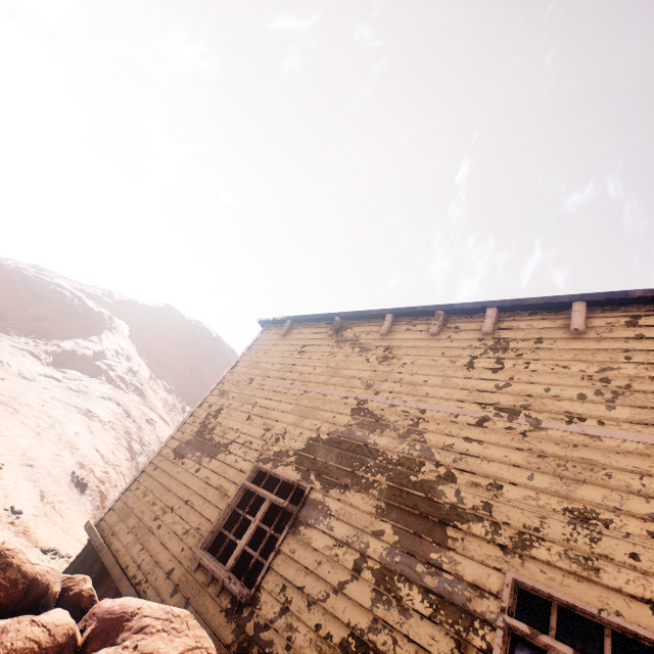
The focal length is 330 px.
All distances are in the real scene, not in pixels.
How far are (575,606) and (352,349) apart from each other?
4.85 meters

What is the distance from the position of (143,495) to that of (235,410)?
7.85 feet

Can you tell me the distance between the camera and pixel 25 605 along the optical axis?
83.6 inches

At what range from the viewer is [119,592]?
5.25 metres

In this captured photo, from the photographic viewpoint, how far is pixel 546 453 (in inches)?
143

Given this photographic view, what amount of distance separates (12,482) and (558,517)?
41.3 ft

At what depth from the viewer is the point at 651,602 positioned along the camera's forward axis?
8.26 ft

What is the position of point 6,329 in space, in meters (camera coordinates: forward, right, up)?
(22.69, -22.23, -0.18)

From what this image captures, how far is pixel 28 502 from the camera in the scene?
8.91 m

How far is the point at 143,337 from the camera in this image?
130 feet

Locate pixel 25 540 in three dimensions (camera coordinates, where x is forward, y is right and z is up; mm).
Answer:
(7156, -6608, -4663)

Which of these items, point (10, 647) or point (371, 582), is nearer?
point (10, 647)

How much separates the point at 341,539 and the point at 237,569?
4007 millimetres

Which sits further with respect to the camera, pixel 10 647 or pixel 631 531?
pixel 631 531

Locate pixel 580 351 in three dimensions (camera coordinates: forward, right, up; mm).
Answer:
(4383, 3404, -322)

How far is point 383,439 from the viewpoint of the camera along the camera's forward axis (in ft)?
15.9

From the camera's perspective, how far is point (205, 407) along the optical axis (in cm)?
815

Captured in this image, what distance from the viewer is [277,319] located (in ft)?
31.0

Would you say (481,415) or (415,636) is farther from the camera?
(481,415)

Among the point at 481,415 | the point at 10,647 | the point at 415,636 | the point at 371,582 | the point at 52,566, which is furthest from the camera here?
the point at 481,415

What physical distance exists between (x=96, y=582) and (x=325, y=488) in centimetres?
457

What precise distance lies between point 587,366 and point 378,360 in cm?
313

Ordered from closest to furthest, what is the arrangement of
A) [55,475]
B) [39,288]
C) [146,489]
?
[146,489] → [55,475] → [39,288]
